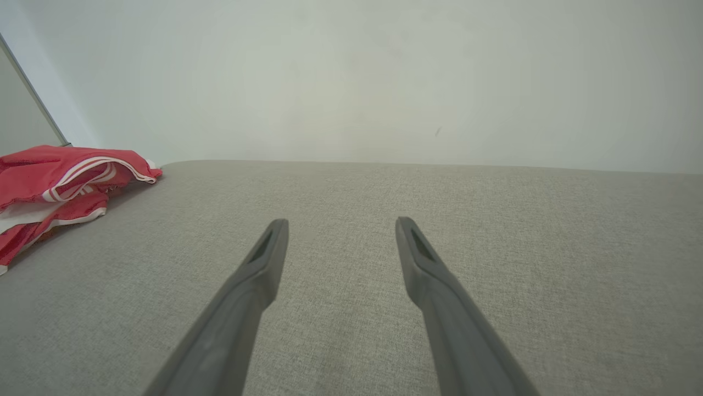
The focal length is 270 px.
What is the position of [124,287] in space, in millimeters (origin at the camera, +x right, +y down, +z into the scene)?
(-206, 60, 234)

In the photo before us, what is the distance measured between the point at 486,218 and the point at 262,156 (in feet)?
1.930

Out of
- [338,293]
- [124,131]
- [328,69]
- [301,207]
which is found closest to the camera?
[338,293]

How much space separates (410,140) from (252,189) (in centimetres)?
32.4

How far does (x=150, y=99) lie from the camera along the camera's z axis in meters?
0.719

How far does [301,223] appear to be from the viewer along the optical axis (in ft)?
0.897

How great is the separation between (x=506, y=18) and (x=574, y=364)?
46.3 cm

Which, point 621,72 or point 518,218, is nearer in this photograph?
point 518,218

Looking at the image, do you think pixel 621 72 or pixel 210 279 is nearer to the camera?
pixel 210 279

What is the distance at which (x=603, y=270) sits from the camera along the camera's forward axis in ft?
0.591

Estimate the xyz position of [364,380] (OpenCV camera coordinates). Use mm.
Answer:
(6, 89, 148)

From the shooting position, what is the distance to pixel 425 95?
0.480 meters

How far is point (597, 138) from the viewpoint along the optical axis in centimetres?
42.0

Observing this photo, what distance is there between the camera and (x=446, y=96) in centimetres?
47.0

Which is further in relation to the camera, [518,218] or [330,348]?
[518,218]

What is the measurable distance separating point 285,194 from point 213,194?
0.111m

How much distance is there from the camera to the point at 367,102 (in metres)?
0.522

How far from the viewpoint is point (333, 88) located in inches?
20.89

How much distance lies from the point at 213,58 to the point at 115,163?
351mm

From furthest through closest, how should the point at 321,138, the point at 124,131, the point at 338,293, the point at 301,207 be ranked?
the point at 124,131 > the point at 321,138 > the point at 301,207 > the point at 338,293

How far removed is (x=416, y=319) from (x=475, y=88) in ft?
1.413

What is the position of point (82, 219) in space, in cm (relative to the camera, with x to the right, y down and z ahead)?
(-37.0, -0.2, 35.0)

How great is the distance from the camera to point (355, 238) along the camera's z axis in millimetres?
243
